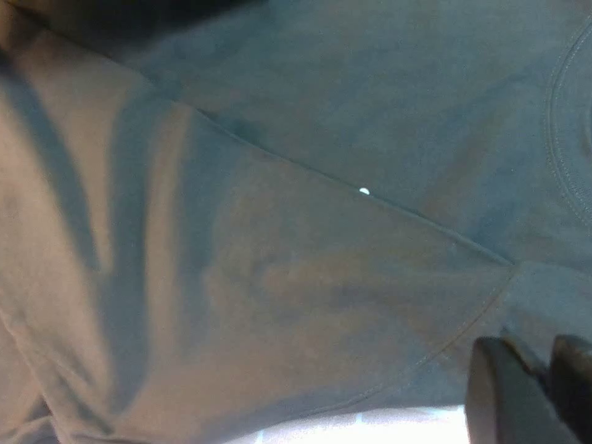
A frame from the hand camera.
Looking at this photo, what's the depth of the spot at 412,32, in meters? 0.349 m or so.
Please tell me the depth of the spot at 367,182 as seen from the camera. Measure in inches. I'd say 12.6 in.
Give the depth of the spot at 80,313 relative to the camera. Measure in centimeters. It's roughly 32.7 cm from the lens.
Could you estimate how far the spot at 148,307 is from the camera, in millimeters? Roughly 320 mm from the viewpoint.
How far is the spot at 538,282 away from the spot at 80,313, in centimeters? 25.3 cm
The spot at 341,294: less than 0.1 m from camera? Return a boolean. False
